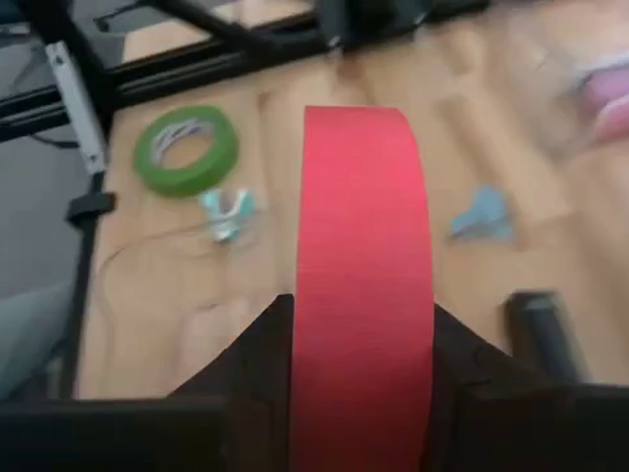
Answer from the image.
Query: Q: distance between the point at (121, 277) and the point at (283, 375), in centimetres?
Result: About 40.7 cm.
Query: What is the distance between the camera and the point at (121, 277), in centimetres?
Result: Maybe 42.5 cm.
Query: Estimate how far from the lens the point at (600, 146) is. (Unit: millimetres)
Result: Roughly 411 mm.
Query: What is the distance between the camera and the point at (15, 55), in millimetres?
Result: 2325 mm, roughly.
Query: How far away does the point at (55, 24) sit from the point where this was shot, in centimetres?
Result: Close to 46.6 cm.
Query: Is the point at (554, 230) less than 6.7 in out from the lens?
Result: no
